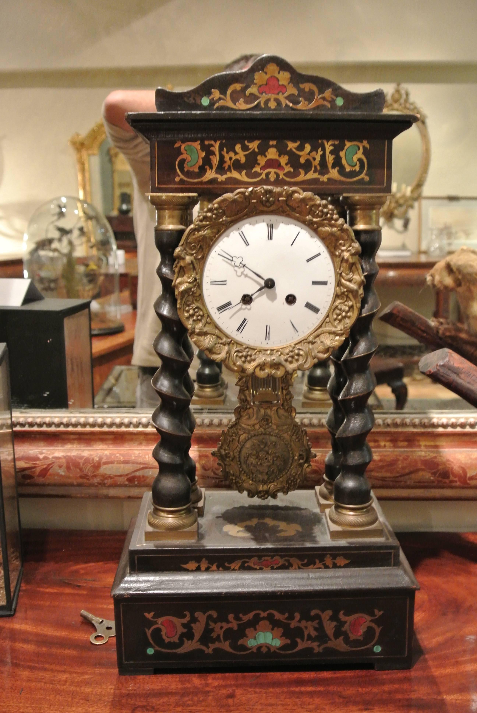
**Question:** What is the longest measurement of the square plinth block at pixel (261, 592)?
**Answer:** Somewhere around 25.3 cm.

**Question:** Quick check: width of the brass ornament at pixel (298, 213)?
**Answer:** Roughly 15.1 cm.

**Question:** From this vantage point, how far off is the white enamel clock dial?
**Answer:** It's 77.7 cm away.

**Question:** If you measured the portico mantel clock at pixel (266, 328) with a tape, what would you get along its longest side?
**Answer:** I'd put the portico mantel clock at pixel (266, 328) at 49.9 cm.

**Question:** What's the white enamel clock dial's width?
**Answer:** Best guess: 10.7 cm.

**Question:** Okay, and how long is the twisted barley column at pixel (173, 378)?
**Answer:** I'd guess 28.0 cm.

